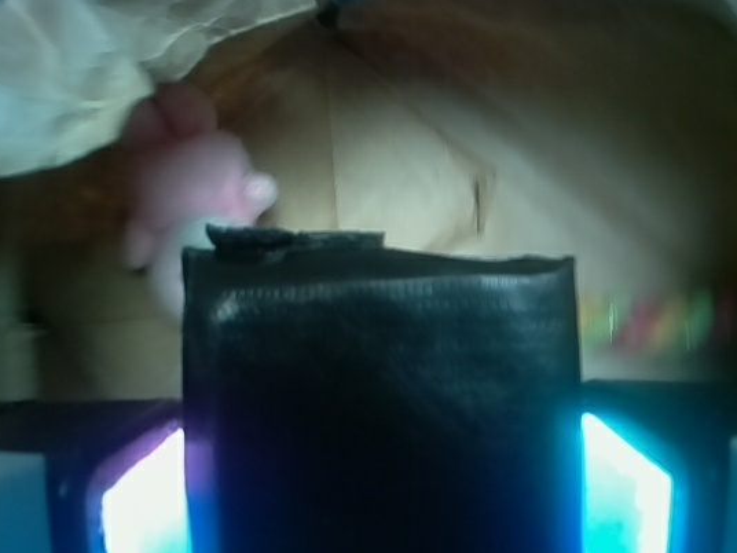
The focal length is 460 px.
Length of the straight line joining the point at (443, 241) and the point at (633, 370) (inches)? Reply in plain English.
Between the point at (443, 241) and the point at (633, 370), the distance is 3.3 in.
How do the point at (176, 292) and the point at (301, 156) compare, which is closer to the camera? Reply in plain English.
Of the point at (176, 292) and the point at (301, 156), the one in front from the camera's view is the point at (176, 292).
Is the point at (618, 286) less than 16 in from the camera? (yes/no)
yes
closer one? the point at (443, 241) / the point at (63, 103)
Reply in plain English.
Between the point at (443, 241) and the point at (63, 103), the lens is nearest to the point at (63, 103).
